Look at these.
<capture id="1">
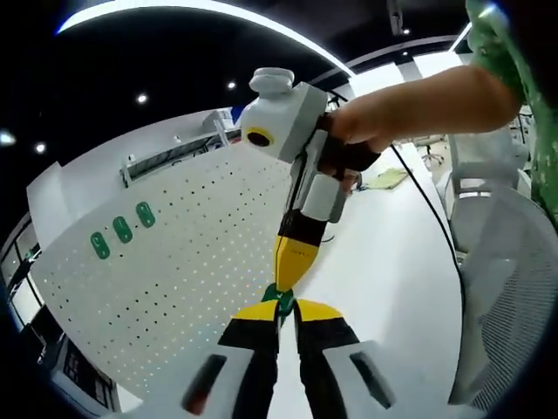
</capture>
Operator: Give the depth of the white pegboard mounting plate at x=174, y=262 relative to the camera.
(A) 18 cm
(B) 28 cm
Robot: (B) 28 cm
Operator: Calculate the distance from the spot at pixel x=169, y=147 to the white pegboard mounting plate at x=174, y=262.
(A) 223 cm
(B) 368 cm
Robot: (A) 223 cm
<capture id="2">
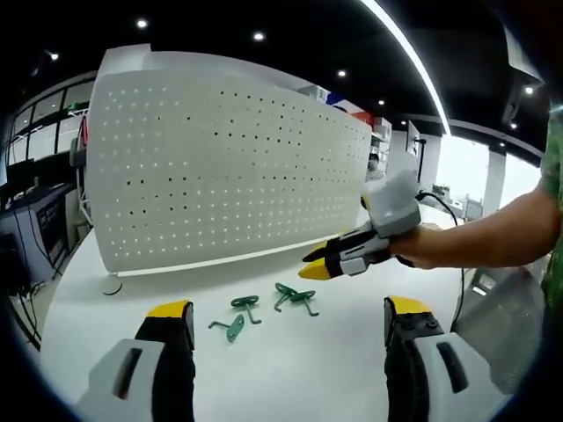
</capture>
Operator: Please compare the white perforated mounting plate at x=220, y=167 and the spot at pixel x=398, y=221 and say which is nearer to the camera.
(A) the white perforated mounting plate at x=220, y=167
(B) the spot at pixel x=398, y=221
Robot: (B) the spot at pixel x=398, y=221
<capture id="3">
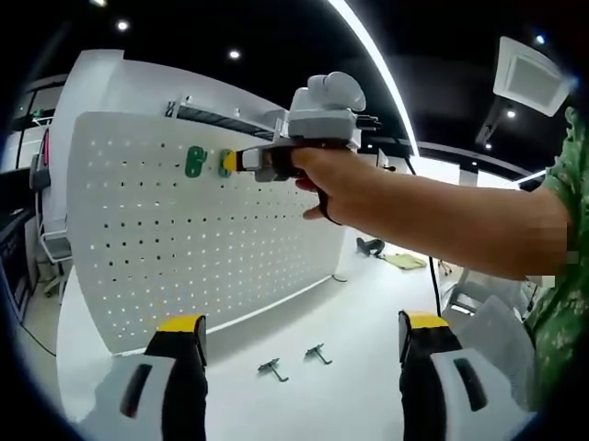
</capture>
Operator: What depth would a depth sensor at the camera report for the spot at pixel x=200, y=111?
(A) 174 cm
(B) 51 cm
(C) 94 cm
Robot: (A) 174 cm
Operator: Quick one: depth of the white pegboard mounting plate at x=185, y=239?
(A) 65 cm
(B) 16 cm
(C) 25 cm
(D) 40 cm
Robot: (C) 25 cm
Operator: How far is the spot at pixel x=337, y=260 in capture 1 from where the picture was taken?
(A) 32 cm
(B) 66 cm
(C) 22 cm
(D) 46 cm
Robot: (D) 46 cm
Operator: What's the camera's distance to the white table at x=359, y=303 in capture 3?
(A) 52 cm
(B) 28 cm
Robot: (A) 52 cm
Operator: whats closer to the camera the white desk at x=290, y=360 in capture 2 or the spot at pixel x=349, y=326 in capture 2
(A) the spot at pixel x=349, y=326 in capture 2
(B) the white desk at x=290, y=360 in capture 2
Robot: (B) the white desk at x=290, y=360 in capture 2
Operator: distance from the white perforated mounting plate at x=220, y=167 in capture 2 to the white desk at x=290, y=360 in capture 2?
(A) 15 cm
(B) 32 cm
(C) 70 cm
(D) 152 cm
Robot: (B) 32 cm
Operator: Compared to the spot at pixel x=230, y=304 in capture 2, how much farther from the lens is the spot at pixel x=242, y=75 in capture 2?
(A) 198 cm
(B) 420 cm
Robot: (A) 198 cm
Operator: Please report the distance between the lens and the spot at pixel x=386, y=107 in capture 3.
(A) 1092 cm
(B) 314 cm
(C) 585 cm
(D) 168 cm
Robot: (B) 314 cm
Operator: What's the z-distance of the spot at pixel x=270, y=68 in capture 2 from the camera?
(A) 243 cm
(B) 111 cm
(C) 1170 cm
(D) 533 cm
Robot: (A) 243 cm
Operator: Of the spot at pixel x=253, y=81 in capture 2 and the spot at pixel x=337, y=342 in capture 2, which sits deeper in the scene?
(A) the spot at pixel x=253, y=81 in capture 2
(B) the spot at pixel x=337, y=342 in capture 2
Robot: (A) the spot at pixel x=253, y=81 in capture 2
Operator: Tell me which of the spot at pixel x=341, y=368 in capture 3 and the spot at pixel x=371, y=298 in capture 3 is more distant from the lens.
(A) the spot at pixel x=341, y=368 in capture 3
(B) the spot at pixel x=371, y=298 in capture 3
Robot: (B) the spot at pixel x=371, y=298 in capture 3
